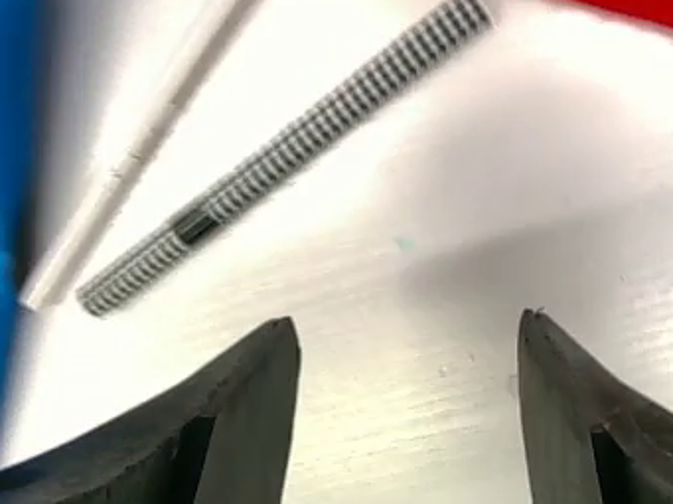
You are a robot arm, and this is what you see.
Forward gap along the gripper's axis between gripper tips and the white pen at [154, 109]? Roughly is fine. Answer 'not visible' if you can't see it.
76 millimetres forward.
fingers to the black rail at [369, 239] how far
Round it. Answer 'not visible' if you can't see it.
not visible
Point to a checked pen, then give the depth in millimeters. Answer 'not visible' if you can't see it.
[283, 149], 202 millimetres
